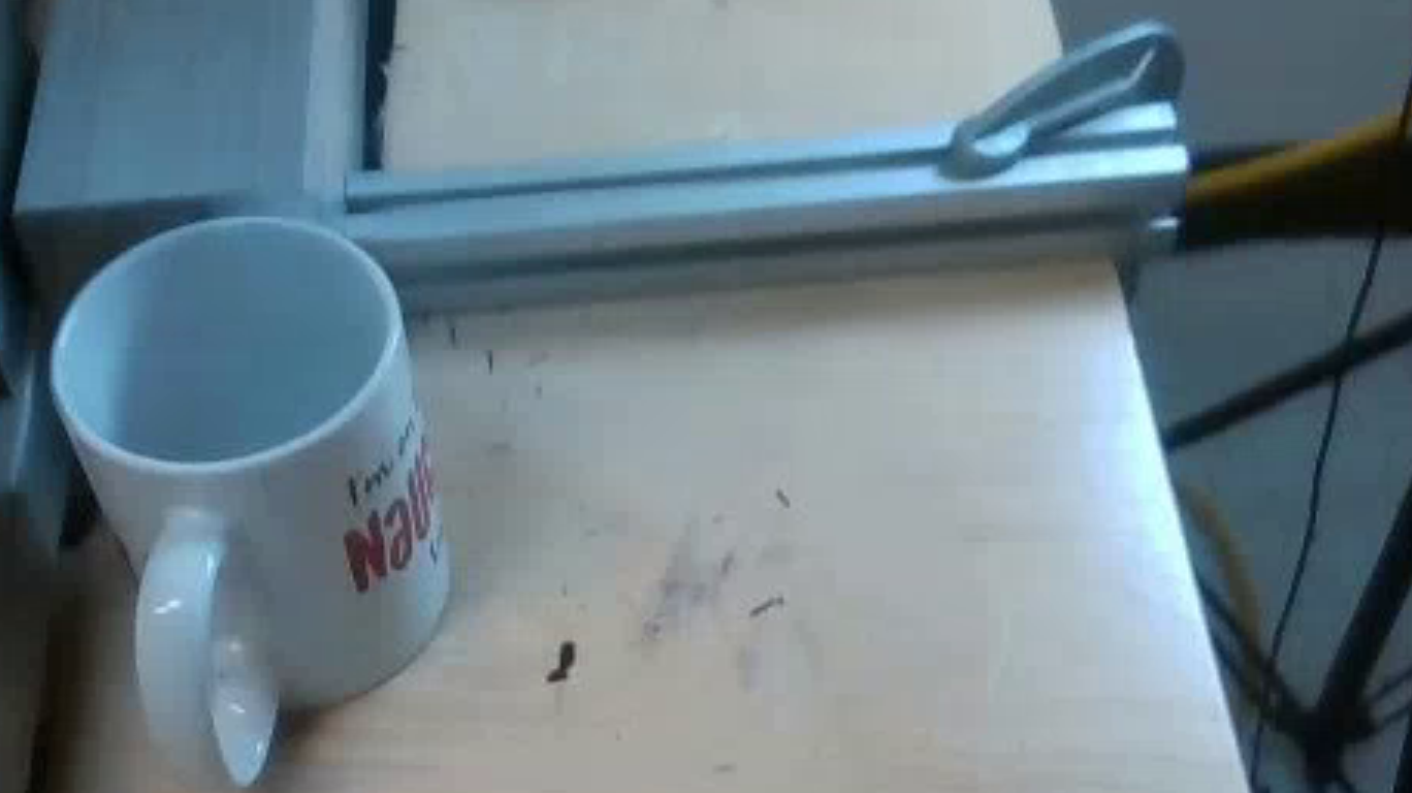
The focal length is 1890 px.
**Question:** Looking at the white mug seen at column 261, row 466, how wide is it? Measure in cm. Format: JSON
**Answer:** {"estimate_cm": 8}

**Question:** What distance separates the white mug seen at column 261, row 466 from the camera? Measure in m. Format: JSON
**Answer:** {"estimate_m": 0.41}

